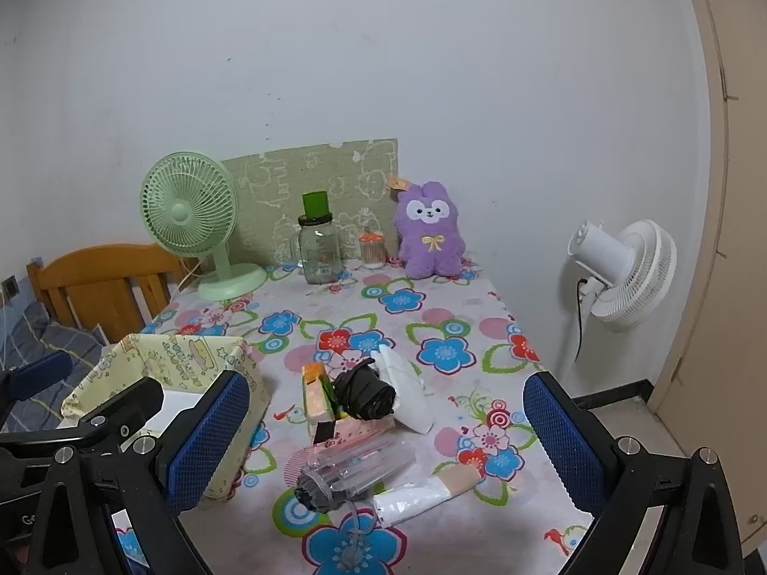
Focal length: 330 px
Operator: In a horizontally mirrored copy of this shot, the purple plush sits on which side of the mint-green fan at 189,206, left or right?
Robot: Left
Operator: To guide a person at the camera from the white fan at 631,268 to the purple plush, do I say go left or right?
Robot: Left
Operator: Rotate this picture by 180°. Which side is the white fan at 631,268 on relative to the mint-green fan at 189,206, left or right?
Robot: Left
